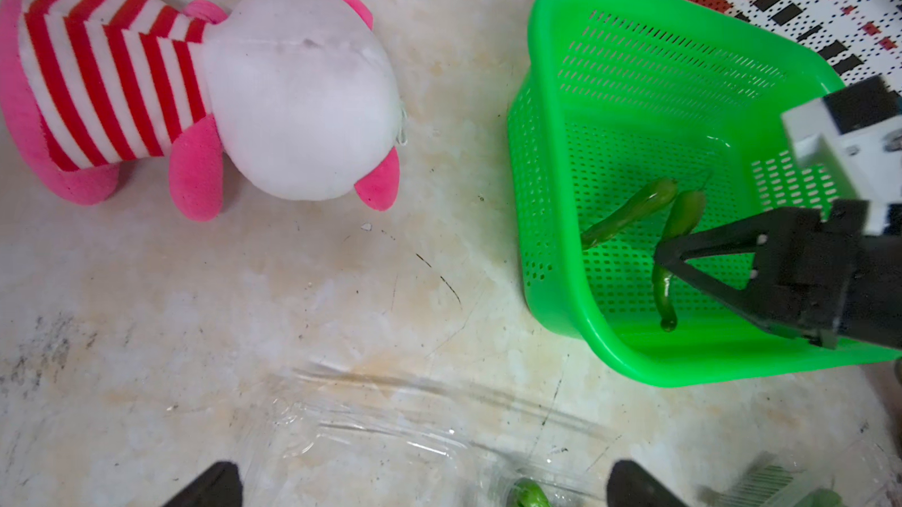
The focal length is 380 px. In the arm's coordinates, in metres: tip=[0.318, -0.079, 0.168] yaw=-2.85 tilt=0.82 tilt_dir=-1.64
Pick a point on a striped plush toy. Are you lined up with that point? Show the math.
Striped plush toy: pixel (126, 79)
Spot straight below the gripper: (331, 423)
Gap right in the picture ≈ -0.112 m
Gap up in the picture ≈ 0.148 m
Picture right, in the arm's axes = (cos(yaw), sin(yaw)) = (cos(-2.85), sin(-2.85)) = (-0.958, -0.287)
Picture up, in the arm's axes = (-sin(yaw), cos(yaw)) = (0.287, -0.958)
Move = gap right × picture right + gap up × picture up = -0.112 × (-0.958, -0.287) + 0.148 × (0.287, -0.958) = (0.150, -0.110) m
Target = tip + move = (0.318, -0.079) + (0.150, -0.110) = (0.468, -0.189) m
Distance to move = √(0.150² + (-0.110)²) = 0.186 m
Lined up (within 0.02 m)? 0.186 ≥ 0.02, so no
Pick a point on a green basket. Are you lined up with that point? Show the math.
Green basket: pixel (659, 89)
Spot straight below the gripper: (331, 423)
Gap right in the picture ≈ 0.281 m
Gap up in the picture ≈ 0.272 m
Picture right, in the arm's axes = (cos(yaw), sin(yaw)) = (cos(-2.85), sin(-2.85)) = (-0.958, -0.287)
Picture up, in the arm's axes = (-sin(yaw), cos(yaw)) = (0.287, -0.958)
Move = gap right × picture right + gap up × picture up = 0.281 × (-0.958, -0.287) + 0.272 × (0.287, -0.958) = (-0.191, -0.341) m
Target = tip + move = (0.318, -0.079) + (-0.191, -0.341) = (0.127, -0.420) m
Distance to move = √((-0.191)² + (-0.341)²) = 0.391 m
Lined up (within 0.02 m)? 0.391 ≥ 0.02, so no
